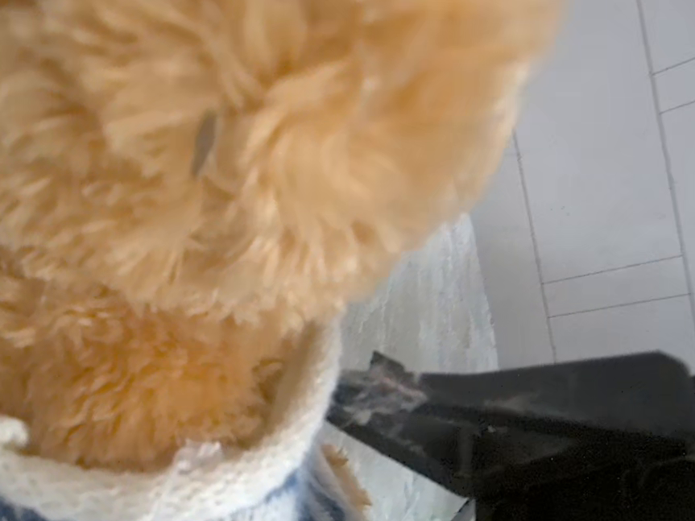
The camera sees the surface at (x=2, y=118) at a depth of 5.3 centimeters.
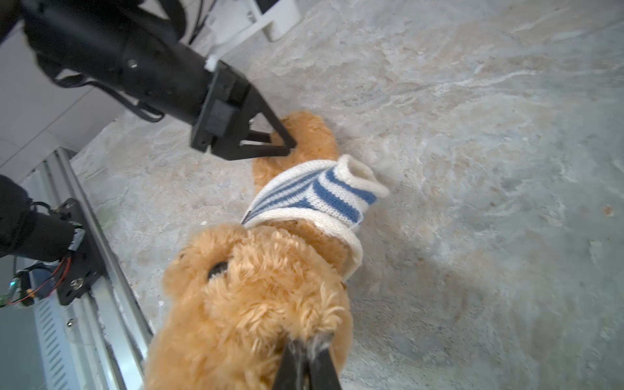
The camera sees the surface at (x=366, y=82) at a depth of 34.9 centimeters.
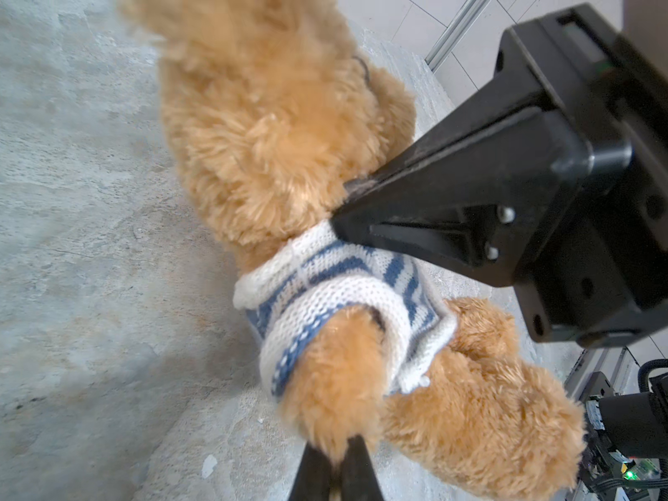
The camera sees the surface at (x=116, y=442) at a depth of 12.9 centimeters.
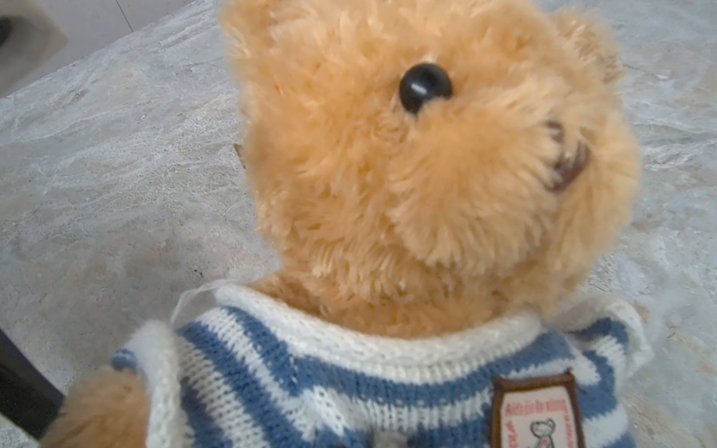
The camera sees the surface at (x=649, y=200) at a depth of 24.6 centimeters.
